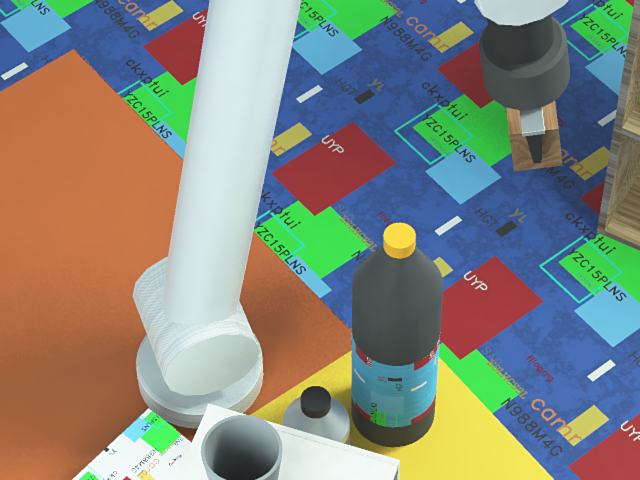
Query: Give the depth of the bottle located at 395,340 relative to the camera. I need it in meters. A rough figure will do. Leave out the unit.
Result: 2.1
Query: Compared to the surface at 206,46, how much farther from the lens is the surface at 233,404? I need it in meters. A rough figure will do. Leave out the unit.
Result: 0.3
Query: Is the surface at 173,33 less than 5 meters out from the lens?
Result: yes
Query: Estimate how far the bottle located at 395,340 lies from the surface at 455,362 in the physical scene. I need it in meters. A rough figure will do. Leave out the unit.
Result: 1.3
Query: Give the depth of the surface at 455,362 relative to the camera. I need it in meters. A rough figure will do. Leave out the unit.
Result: 3.4
